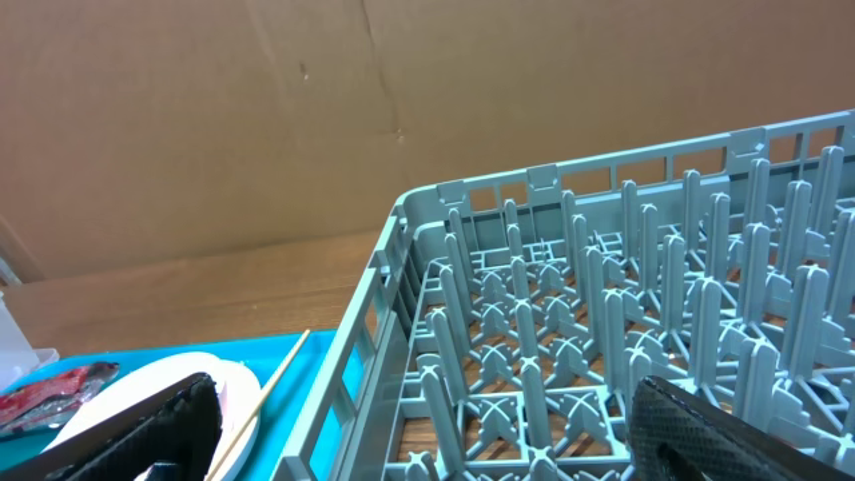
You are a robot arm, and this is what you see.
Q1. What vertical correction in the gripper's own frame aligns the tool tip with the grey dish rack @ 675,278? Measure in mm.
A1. 80 down

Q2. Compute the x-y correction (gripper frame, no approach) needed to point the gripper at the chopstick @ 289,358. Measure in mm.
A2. 118 to the left, then 179 down

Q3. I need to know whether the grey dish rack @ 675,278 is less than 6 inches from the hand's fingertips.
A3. no

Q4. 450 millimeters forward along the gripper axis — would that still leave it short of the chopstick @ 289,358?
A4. no

